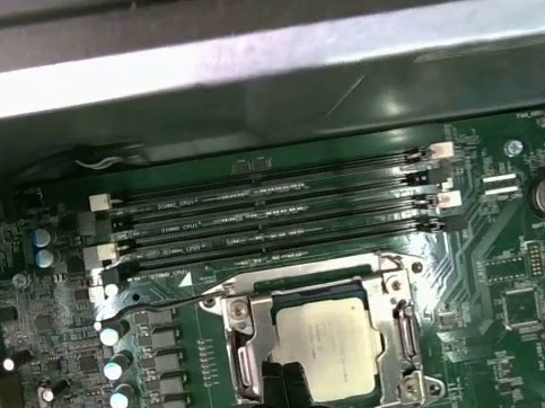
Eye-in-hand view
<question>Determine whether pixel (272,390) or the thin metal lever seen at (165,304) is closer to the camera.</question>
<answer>pixel (272,390)</answer>
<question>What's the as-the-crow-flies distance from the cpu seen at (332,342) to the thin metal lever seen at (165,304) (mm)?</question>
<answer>74</answer>
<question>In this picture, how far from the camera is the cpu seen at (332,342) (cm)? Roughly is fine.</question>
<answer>19</answer>
